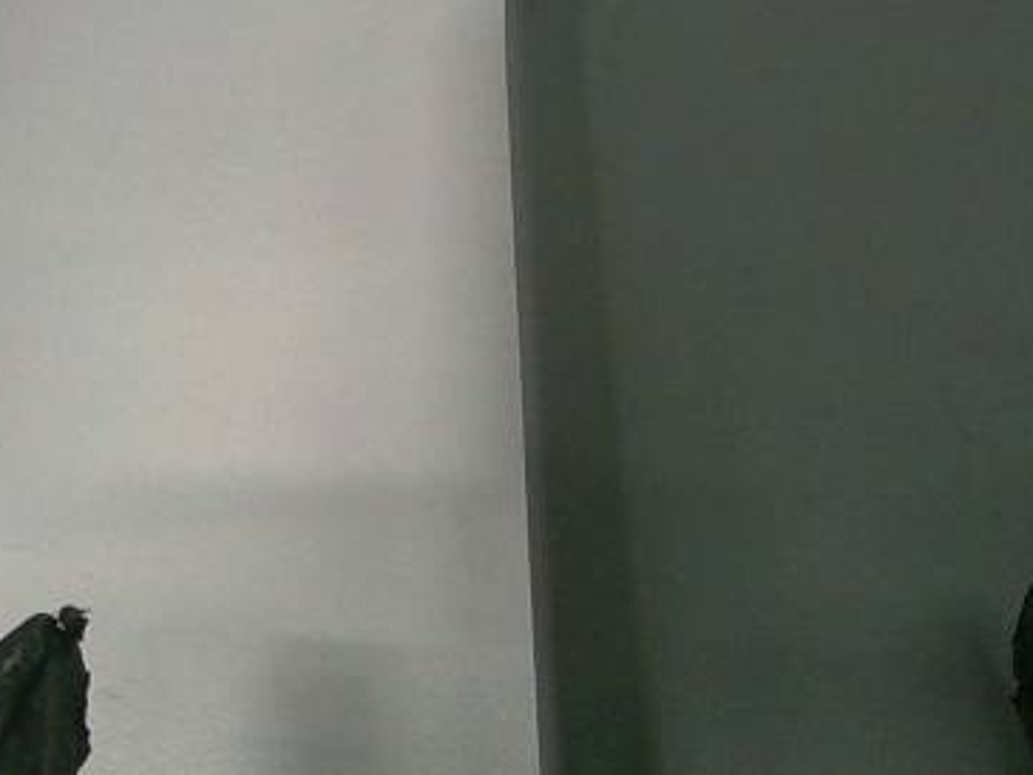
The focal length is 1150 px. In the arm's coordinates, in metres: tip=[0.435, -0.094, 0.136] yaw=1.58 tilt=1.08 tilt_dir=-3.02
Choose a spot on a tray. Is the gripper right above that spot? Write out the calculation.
Tray: at (912, 38)
Where the gripper would land: (565, 690)
Gap right in the picture ≈ 0.053 m
Gap up in the picture ≈ 0.085 m
Picture right, in the arm's axes = (cos(yaw), sin(yaw)) = (cos(1.58), sin(1.58)) = (-0.009, 1.000)
Picture up, in the arm's axes = (-sin(yaw), cos(yaw)) = (-1.000, -0.009)
Move = gap right × picture right + gap up × picture up = 0.053 × (-0.009, 1.000) + 0.085 × (-1.000, -0.009) = (-0.085, 0.052) m
New position = tip + move = (0.435, -0.094) + (-0.085, 0.052) = (0.350, -0.042) m
Distance to move = √((-0.085)² + 0.052²) = 0.100 m
Lined up (within 0.02 m)? 0.100 ≥ 0.02, so no
